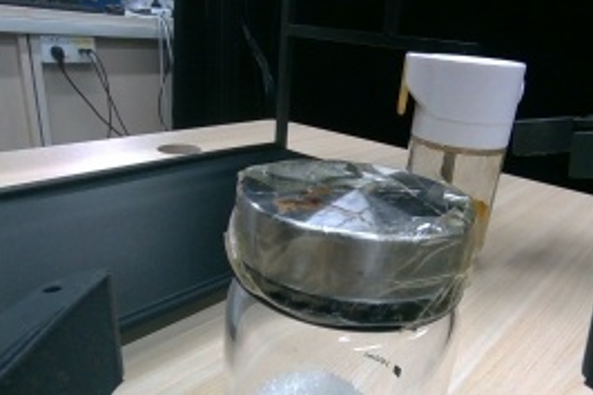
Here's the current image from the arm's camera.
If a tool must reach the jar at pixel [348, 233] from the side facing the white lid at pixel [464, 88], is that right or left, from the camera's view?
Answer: right
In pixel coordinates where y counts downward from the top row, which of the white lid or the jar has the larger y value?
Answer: the jar
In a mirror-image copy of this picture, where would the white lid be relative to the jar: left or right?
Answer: left
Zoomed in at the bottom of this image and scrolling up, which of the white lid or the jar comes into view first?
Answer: the jar
